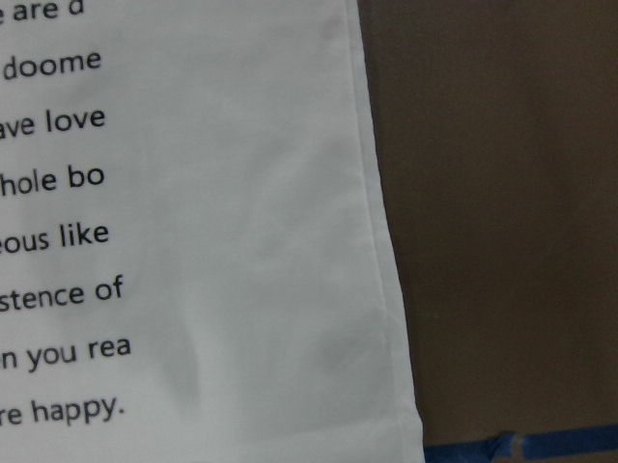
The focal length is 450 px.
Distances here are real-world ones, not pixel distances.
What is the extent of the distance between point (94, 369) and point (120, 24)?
0.438ft

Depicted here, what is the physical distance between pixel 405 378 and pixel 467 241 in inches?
2.29

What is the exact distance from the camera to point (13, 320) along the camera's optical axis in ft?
0.564

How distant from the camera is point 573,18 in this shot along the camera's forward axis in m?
0.173

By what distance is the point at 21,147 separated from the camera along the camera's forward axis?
6.78 inches

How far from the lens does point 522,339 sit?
0.566 ft

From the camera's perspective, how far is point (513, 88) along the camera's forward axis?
173 millimetres

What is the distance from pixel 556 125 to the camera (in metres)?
0.173

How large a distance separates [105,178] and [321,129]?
0.085 metres

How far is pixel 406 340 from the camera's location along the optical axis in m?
0.172

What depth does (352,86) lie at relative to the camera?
0.171m

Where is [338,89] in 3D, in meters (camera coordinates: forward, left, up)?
(0.171, -0.011, 0.054)

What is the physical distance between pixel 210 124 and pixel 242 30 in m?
0.038

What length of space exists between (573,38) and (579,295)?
0.100 m

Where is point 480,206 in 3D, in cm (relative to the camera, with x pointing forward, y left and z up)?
(17.3, -6.6, 0.9)

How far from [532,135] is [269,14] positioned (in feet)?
0.366

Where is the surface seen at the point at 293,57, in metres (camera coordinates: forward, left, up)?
(0.171, 0.007, 0.066)

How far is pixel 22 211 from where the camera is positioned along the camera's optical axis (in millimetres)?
172
